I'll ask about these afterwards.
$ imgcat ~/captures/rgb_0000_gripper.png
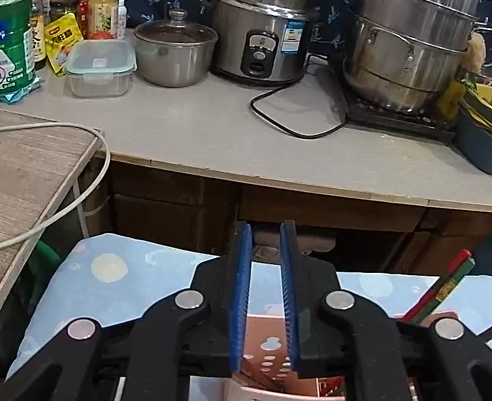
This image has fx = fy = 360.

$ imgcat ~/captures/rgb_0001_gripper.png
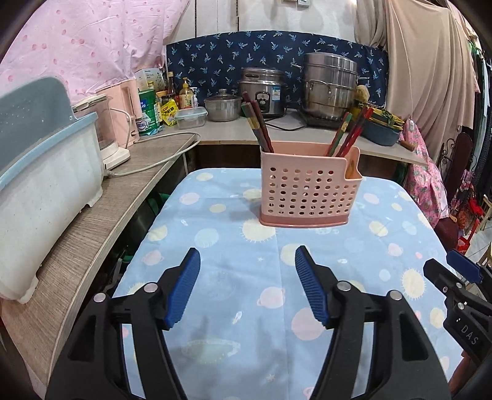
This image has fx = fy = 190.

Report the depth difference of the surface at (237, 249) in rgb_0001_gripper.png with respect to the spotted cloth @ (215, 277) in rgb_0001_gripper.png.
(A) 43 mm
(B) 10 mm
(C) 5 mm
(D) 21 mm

A

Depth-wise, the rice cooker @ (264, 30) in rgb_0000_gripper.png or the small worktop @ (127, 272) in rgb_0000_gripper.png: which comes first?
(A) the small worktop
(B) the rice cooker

A

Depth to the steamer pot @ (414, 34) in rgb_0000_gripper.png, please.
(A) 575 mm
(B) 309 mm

A

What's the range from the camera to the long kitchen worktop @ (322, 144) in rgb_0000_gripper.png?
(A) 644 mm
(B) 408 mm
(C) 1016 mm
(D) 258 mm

A

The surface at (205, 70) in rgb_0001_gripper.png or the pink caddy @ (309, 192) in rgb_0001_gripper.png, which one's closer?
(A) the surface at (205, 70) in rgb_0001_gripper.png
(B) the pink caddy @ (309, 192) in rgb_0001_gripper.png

B

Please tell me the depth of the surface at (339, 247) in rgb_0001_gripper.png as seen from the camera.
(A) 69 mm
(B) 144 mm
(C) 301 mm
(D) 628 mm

C

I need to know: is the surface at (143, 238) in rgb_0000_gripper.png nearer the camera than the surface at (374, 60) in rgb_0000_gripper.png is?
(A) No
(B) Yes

A

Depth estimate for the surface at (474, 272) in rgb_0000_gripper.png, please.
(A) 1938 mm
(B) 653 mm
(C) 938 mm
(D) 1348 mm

C

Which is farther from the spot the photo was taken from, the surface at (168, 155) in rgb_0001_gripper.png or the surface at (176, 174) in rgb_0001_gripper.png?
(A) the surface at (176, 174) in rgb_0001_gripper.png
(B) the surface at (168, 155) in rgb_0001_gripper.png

A

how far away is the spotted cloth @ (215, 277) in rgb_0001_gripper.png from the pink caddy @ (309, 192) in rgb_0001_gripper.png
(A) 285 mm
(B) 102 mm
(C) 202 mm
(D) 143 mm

C

